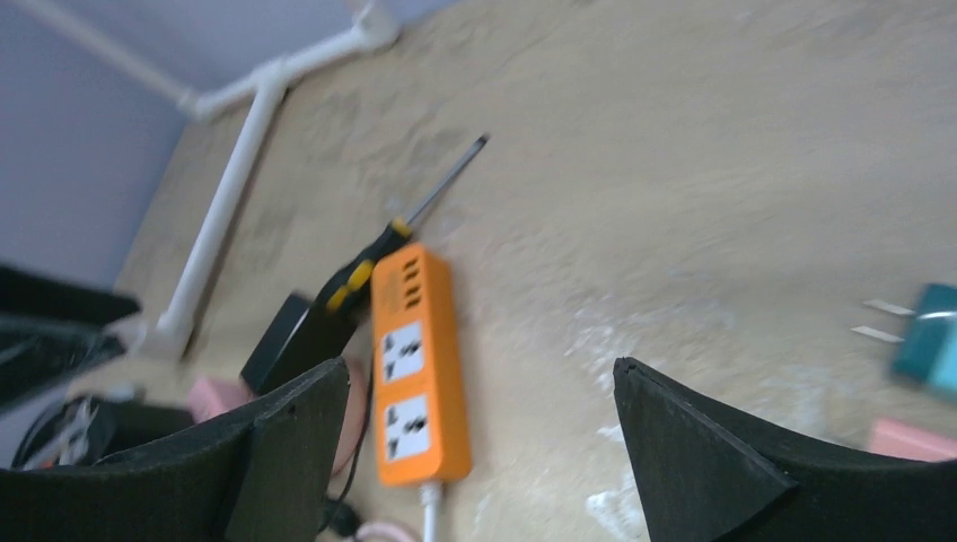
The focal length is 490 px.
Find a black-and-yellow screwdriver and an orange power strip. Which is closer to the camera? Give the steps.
Black-and-yellow screwdriver: pixel (343, 294), depth ≈ 38.5 cm
Orange power strip: pixel (423, 452), depth ≈ 28.5 cm
Depths: 28.5 < 38.5
Closer: orange power strip
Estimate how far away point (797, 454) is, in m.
0.068
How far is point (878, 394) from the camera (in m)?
0.211
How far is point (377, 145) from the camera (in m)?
0.482
